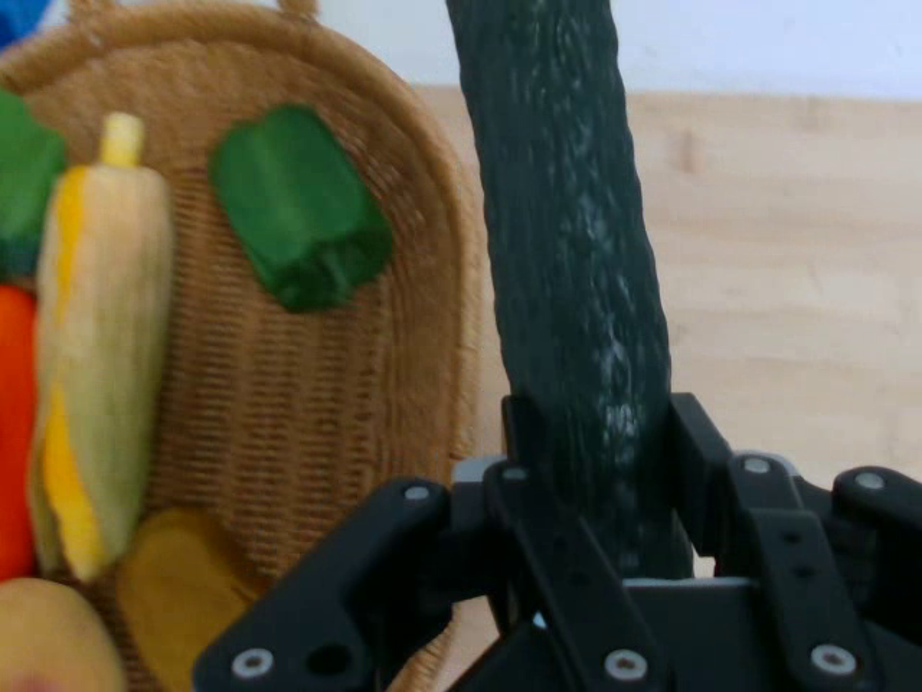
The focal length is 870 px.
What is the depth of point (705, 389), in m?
0.423
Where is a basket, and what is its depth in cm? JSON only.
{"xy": [360, 418], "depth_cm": 41.4}
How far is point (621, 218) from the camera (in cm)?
18.1
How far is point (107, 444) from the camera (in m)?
0.364
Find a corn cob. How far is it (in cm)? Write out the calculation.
Position in the image: (103, 374)
Opposite edges: (94, 579), (110, 119)
Size in the image = sqrt((110 - 94)**2 + (579 - 119)**2) = 460 px
Actual size ~ 20.7 cm
Depth = focal length * actual size / size in the image = 870 * 20.7 / 460 = 39.1 cm
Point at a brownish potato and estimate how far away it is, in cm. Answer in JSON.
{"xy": [179, 600], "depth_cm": 35.2}
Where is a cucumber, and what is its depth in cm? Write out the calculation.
Position in the image: (569, 276)
Opposite edges: (495, 298), (656, 276)
Size in the image = sqrt((656 - 495)**2 + (298 - 276)**2) = 162 px
Actual size ~ 3.5 cm
Depth = focal length * actual size / size in the image = 870 * 3.5 / 162 = 18.8 cm
